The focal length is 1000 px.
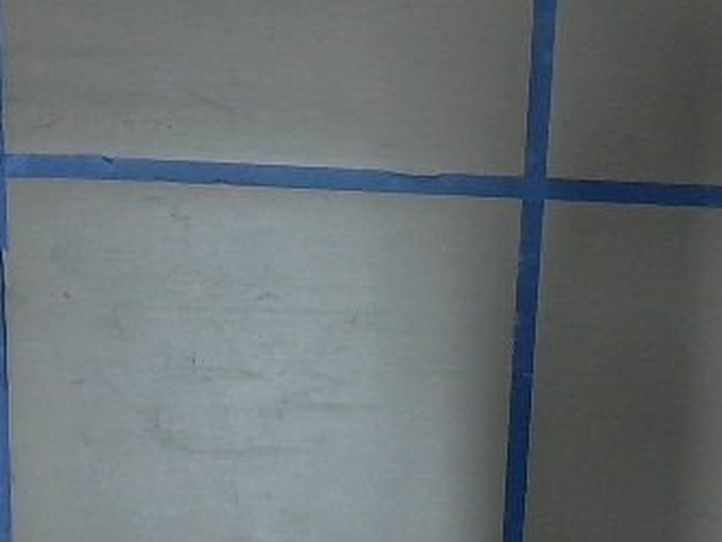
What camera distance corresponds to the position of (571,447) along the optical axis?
0.464 meters

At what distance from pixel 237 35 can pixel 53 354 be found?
0.168 metres

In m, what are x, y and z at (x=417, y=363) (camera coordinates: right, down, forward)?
(0.026, 0.043, 0.465)

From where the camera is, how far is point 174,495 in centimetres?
48.3

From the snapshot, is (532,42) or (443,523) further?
(443,523)

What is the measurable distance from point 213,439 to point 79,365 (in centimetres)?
7.0

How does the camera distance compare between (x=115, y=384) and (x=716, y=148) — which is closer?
(x=716, y=148)

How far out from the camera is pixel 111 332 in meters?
0.475

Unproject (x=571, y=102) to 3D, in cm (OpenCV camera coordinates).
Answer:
(9.4, -7.5, 44.1)

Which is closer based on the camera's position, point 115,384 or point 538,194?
point 538,194

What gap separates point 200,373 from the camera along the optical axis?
474mm

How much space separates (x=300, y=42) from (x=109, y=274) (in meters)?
0.136

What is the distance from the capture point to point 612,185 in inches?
17.52

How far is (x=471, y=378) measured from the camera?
18.24 inches

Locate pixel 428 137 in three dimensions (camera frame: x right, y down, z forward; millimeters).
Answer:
(30, -60, 449)

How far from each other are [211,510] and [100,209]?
5.87 inches

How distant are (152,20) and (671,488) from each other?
319 mm

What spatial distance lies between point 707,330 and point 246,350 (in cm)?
21.4

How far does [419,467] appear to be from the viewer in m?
0.472

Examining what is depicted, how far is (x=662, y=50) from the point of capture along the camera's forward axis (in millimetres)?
435

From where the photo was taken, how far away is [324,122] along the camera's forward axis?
0.453 metres
